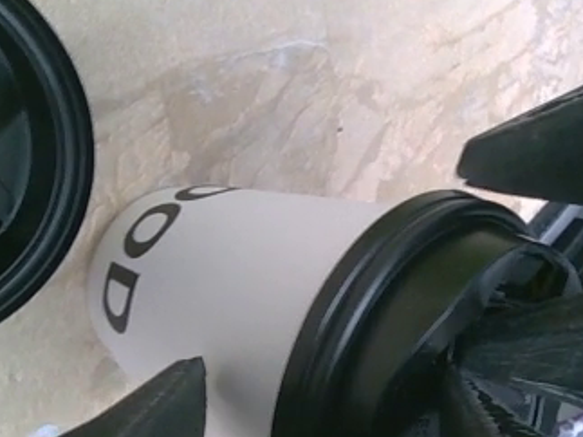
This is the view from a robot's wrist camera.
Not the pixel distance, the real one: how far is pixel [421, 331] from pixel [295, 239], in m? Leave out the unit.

0.037

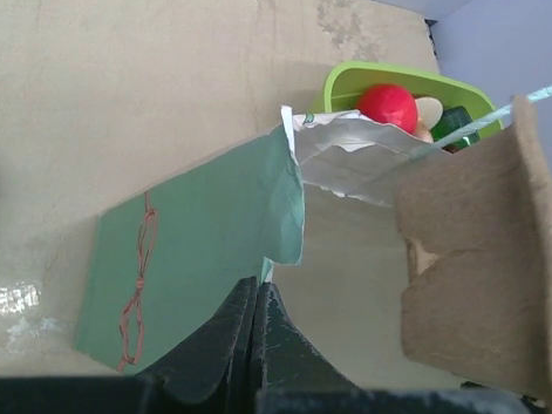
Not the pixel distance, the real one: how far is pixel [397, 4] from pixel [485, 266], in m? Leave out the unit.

0.684

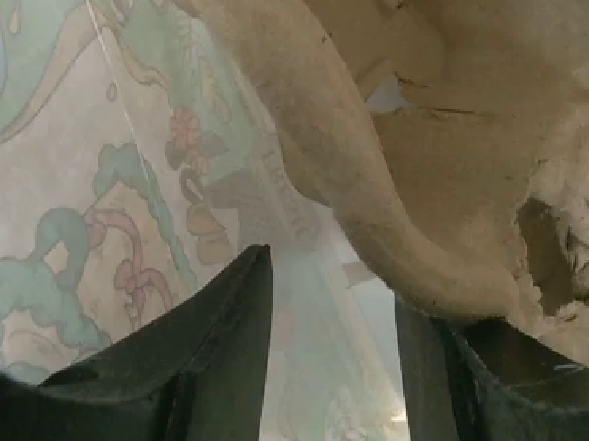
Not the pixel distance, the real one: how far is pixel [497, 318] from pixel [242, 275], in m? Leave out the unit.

0.046

